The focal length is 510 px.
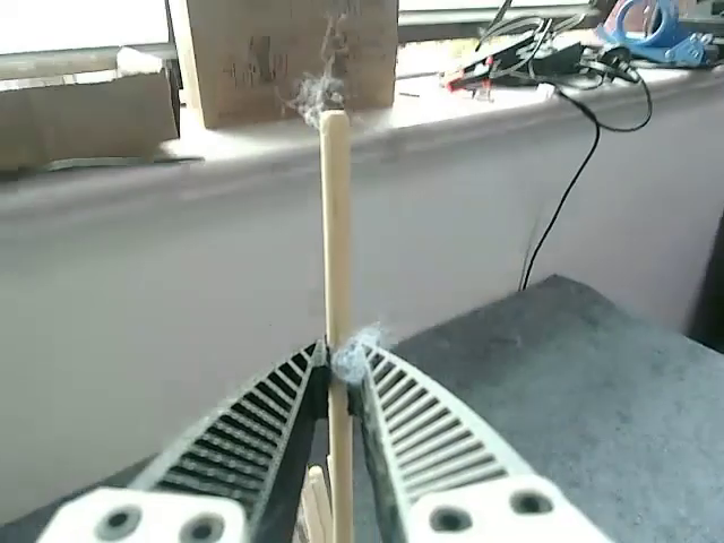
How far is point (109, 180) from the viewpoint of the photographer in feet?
1.041

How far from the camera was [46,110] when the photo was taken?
0.302 m

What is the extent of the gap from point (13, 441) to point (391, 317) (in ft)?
1.157

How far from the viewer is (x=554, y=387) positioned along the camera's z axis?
522 mm

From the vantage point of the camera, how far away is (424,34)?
90.4 centimetres

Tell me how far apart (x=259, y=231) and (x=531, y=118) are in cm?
30.9

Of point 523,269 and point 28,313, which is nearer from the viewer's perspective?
point 28,313

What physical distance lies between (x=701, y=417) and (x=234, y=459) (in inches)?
20.88

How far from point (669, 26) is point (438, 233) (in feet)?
1.567

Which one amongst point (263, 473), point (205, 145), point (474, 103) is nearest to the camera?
point (263, 473)

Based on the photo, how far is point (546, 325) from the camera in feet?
2.025

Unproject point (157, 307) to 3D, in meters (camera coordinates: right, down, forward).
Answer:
(-0.158, 0.028, 0.396)

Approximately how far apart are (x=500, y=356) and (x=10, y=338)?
450 mm

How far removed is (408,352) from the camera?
57.4cm

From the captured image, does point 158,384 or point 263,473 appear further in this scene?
point 158,384

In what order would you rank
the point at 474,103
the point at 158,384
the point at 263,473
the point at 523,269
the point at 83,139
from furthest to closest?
the point at 523,269 → the point at 474,103 → the point at 158,384 → the point at 83,139 → the point at 263,473

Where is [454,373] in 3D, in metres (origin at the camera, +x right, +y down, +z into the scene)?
(0.097, 0.110, 0.541)

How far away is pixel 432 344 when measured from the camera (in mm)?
587

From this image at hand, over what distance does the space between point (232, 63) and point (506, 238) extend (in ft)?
1.240

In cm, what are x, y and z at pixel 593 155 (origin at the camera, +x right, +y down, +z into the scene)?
(30.0, -14.9, 66.6)

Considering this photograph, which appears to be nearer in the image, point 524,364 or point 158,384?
point 158,384

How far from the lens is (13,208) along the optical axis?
0.969 feet

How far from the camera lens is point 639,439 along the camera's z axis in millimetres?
461
